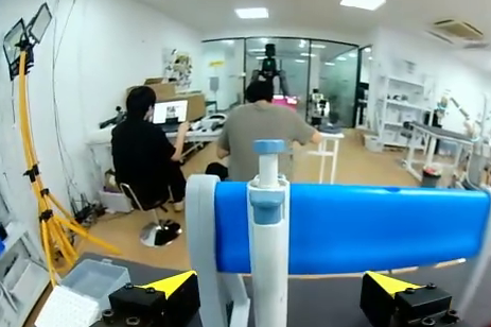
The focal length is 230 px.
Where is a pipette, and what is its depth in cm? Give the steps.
Pixel: (267, 278)
Opposite edges: (250, 259), (287, 259)
Apparent span = 287 − 250 = 37 px
Real span ≈ 2.2 cm
Distance from the camera = focal length × real span / apparent span = 230 × 2.2 / 37 = 13.7 cm
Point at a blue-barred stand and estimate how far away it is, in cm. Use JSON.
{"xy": [373, 225], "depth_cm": 15.7}
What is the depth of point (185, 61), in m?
3.829
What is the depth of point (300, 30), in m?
4.429
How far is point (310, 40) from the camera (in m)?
4.613
